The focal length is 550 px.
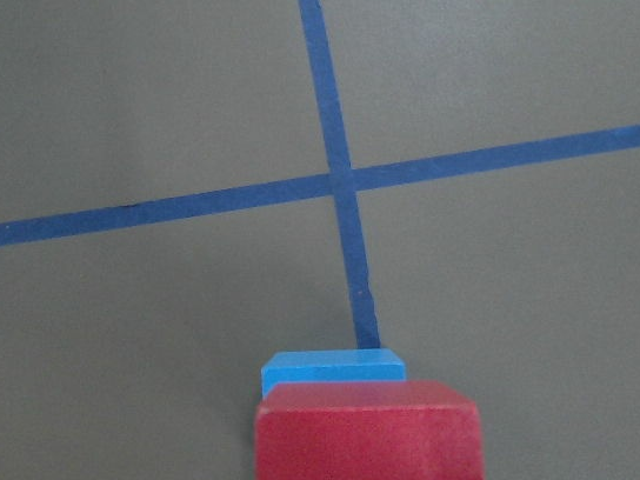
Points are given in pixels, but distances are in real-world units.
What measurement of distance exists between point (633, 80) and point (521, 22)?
0.183ft

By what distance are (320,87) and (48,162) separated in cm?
12.5

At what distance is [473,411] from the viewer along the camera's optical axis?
138mm

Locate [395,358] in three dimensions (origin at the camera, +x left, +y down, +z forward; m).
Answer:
(-0.028, 0.043, 0.201)

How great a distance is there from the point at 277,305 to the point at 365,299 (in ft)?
0.125

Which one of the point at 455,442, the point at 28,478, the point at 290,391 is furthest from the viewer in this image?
the point at 28,478

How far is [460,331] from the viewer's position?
0.766 feet

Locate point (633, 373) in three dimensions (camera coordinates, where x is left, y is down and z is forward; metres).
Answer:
(-0.133, 0.057, 0.231)

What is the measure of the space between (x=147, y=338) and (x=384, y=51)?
0.164m

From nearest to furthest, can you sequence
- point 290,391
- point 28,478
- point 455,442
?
point 455,442
point 290,391
point 28,478

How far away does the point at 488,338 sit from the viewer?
23.3 centimetres

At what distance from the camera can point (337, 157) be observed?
9.47 inches

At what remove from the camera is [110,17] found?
0.248 meters

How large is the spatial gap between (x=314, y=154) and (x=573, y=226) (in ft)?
0.384

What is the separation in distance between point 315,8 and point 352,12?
0.66 inches

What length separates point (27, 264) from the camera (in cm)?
23.9

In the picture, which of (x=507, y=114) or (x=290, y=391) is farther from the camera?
(x=507, y=114)

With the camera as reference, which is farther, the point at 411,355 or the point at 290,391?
the point at 411,355

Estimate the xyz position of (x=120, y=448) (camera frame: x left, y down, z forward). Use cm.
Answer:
(8.4, 8.8, 23.3)

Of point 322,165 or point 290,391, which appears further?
point 322,165

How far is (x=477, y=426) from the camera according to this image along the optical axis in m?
0.138

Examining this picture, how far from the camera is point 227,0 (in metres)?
0.247

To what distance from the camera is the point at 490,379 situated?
0.232 m
